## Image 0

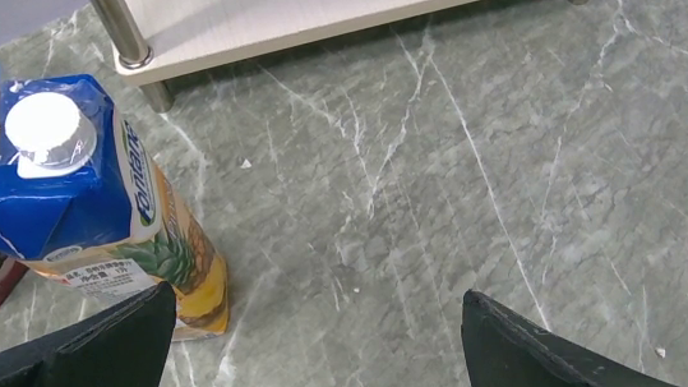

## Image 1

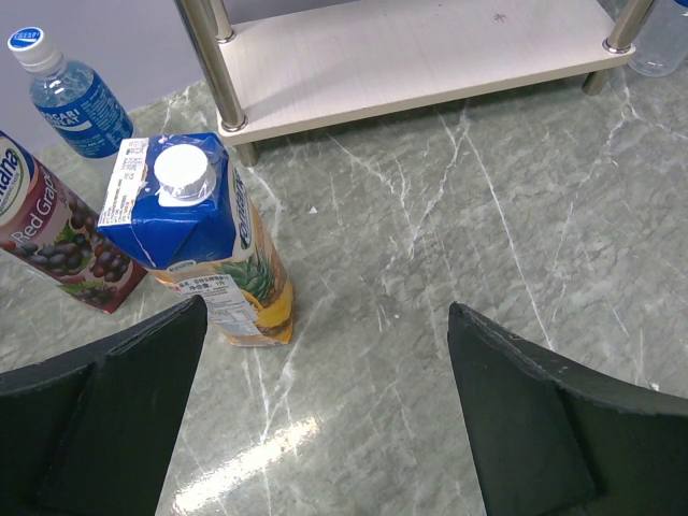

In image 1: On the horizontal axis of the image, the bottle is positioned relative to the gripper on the left.
